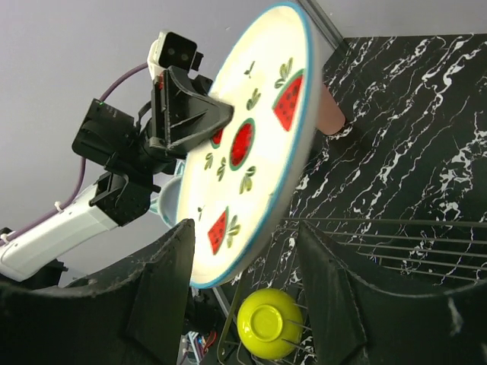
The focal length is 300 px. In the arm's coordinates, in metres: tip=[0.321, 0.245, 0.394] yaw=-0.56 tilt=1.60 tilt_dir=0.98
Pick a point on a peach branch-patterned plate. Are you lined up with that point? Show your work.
Peach branch-patterned plate: pixel (240, 176)
Where the gripper would land, going straight down: (460, 358)
Offset right in the image ≈ -0.021 m
Offset up in the image ≈ 0.061 m
Image right, in the arm's axes = (cos(yaw), sin(yaw)) = (cos(-0.56), sin(-0.56)) = (0.847, -0.531)
Image up, in the arm's axes = (-sin(yaw), cos(yaw)) = (0.531, 0.847)
Move = offset right × image right + offset up × image up = -0.021 × (0.847, -0.531) + 0.061 × (0.531, 0.847) = (0.015, 0.063) m
Goal = tip + move = (0.321, 0.245) + (0.015, 0.063) = (0.336, 0.308) m
Length of the move = √(0.015² + 0.063²) = 0.065 m
Lined up (within 0.02 m)? 0.065 ≥ 0.02, so no
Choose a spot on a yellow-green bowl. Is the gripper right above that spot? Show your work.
Yellow-green bowl: pixel (269, 318)
Where the gripper would land, going straight down: (460, 358)
Offset right in the image ≈ -0.208 m
Offset up in the image ≈ 0.070 m
Image right, in the arm's axes = (cos(yaw), sin(yaw)) = (cos(-0.56), sin(-0.56)) = (0.847, -0.531)
Image up, in the arm's axes = (-sin(yaw), cos(yaw)) = (0.531, 0.847)
Move = offset right × image right + offset up × image up = -0.208 × (0.847, -0.531) + 0.070 × (0.531, 0.847) = (-0.139, 0.170) m
Goal = tip + move = (0.321, 0.245) + (-0.139, 0.170) = (0.182, 0.415) m
Length of the move = √((-0.139)² + 0.170²) = 0.220 m
Lined up (within 0.02 m)? 0.220 ≥ 0.02, so no
